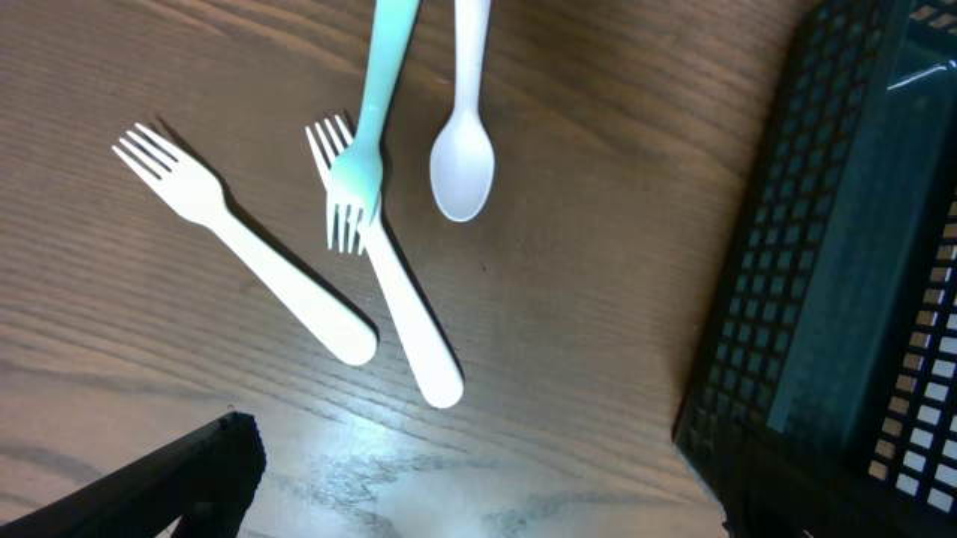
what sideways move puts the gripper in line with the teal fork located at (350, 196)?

left: 65 mm

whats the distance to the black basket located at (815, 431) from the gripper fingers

271 mm

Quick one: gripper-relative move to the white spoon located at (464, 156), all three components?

left: 9 mm, then up: 14 mm, then forward: 181 mm

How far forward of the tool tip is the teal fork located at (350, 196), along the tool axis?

161 mm

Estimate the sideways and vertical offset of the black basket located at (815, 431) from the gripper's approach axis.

right: 192 mm, then down: 133 mm

